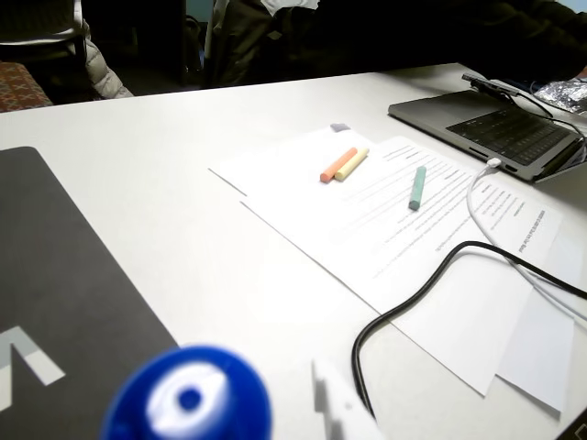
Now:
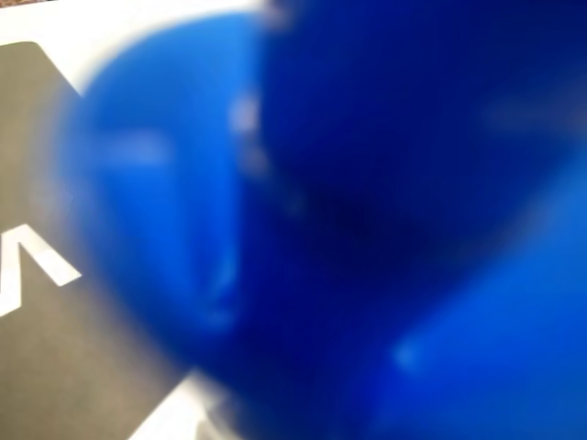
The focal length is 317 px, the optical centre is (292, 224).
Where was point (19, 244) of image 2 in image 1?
[12, 345]
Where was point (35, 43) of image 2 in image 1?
[33, 148]
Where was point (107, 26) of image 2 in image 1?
[101, 133]
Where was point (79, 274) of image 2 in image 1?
[63, 374]
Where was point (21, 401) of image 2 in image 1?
out of view
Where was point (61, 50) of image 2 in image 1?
[58, 157]
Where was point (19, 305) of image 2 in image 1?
[11, 403]
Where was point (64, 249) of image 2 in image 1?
[51, 350]
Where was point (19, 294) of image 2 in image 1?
[11, 393]
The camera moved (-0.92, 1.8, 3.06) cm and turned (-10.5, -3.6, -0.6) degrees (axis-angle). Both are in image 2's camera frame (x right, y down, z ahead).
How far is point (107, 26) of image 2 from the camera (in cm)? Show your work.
Same point in image 1: (101, 133)
Lens distortion: small
Corrected for the turn = (101, 133) rotated by (10.5, 3.6, 0.6) degrees = (116, 69)
Shift in y = 69 - 26 = 43 px
Pixels from centre = 69 - 224 = -155 px
Depth = (focal length · move down - pixels from centre · move ahead) / shift = (317 · 1.8 - (-155) · 3.06) / 43 = (570.6 - (-474.3)) / 43 = 1044.9 / 43 = 24.3 cm
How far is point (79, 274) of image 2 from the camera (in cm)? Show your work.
Same point in image 1: (63, 374)
Lens distortion: small
Corrected for the turn = (63, 374) rotated by (10.5, 3.6, 0.6) degrees = (104, 301)
Shift in y = 301 - 274 = 27 px
Pixels from centre = 301 - 224 = 77 px
Depth = (focal length · move down - pixels from centre · move ahead) / shift = (317 · 1.8 - 77 · 3.06) / 27 = (570.6 - 235.62) / 27 = 334.98 / 27 = 12.4 cm
